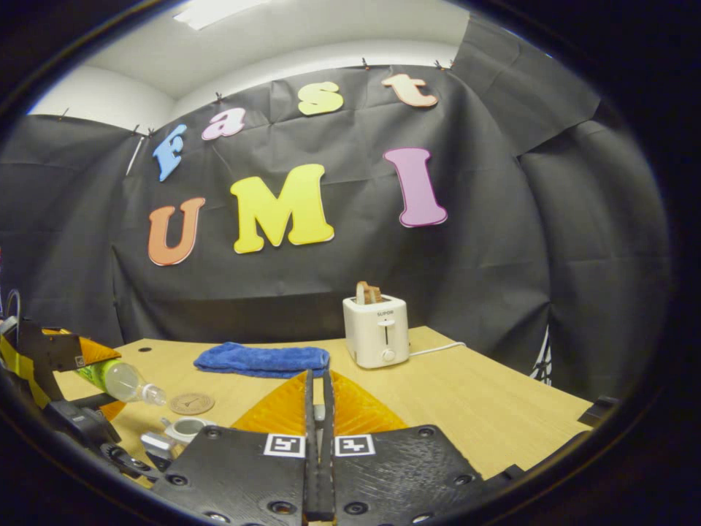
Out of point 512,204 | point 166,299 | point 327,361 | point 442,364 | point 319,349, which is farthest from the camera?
point 166,299

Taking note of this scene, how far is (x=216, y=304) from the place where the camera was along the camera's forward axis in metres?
0.693

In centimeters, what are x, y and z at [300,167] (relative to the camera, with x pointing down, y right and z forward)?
(-38.6, -16.8, 75.7)

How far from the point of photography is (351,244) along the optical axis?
2.318 feet

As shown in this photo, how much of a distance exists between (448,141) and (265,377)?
38.14 inches

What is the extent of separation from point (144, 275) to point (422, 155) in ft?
3.931

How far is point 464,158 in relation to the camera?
2.160 ft

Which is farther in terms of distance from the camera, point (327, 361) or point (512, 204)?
point (512, 204)

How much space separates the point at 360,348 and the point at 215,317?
0.528m

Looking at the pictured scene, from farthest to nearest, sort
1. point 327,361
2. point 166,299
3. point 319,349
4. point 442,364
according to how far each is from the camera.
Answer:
point 166,299, point 319,349, point 327,361, point 442,364

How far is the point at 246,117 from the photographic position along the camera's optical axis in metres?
0.808

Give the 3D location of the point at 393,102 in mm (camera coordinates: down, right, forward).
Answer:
(-737, 205, 733)

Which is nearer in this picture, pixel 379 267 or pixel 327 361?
pixel 327 361

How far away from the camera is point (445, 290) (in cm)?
68.5

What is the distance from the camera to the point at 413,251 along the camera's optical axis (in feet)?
2.266

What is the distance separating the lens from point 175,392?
30.7cm

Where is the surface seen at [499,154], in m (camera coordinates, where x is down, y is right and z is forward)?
(-0.435, 0.549, 0.628)

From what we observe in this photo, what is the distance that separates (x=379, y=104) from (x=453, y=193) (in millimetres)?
524

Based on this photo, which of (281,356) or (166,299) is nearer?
(281,356)

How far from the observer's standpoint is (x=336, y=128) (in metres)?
0.766

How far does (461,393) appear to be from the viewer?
30.5 centimetres

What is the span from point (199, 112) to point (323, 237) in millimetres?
1136

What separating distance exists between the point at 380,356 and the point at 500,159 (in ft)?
2.663
